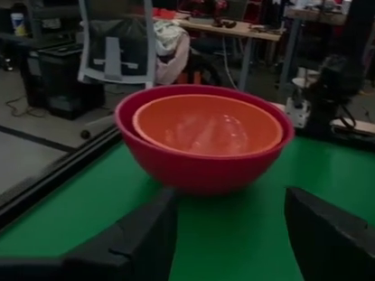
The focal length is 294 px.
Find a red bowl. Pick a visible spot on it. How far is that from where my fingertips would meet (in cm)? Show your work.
Where the fingertips would meet: at (238, 202), depth ≈ 11.0 cm
Red bowl: at (192, 170), depth ≈ 33.8 cm
Ahead = object depth − fingertip depth = 33.8 − 11.0 = 22.8 cm
Right of the fingertips ≈ -3.2 cm
Down from the fingertips ≈ 0.3 cm
Straight-line distance = √(ahead² + right² + down²) = √(22.8² + (-3.2)² + 0.3²) = 23.0 cm
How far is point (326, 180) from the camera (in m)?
0.495
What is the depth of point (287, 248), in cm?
35.5
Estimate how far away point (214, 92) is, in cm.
51.8
